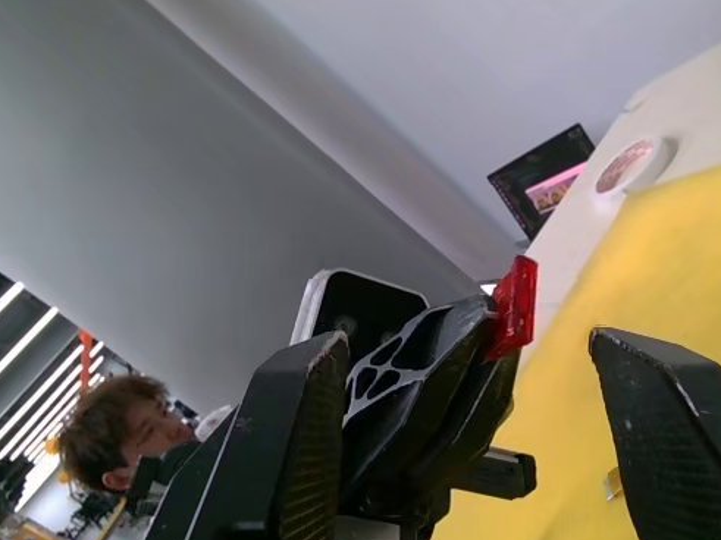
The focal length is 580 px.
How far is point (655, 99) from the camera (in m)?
0.72
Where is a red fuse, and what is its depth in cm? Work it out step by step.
Location: (514, 294)
Opposite edges: (509, 353), (518, 255)
Span in pixels = √((518 − 509)² + (353 − 255)²) = 98 px
Real span ≈ 1.9 cm
Distance from the camera = focal length × real span / span in pixels = 580 × 1.9 / 98 = 11.2 cm
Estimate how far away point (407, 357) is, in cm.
12.8
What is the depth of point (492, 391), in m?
0.11
